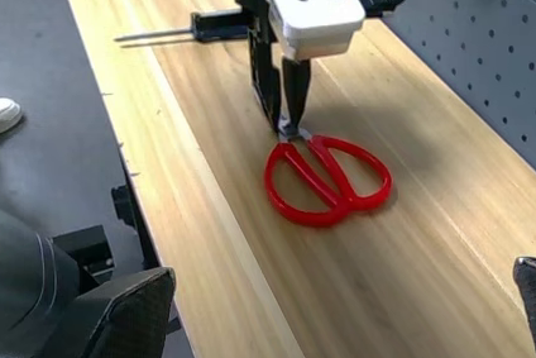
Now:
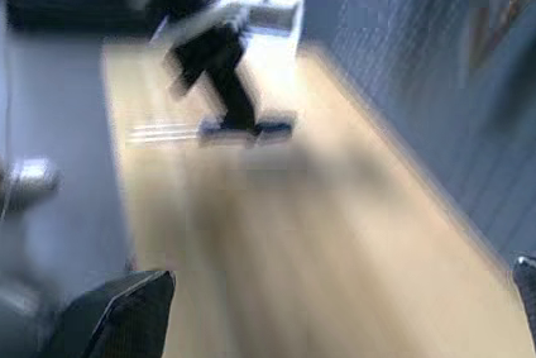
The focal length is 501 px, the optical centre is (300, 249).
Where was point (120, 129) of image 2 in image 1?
[90, 35]
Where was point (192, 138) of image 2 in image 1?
[169, 38]
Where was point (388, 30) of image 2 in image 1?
out of view
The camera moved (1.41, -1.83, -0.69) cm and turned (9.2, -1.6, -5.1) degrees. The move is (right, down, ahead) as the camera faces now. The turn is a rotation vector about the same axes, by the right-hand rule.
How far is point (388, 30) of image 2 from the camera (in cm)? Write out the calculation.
In image 1: out of view, so can't triangulate
Estimated depth: about 53.2 cm
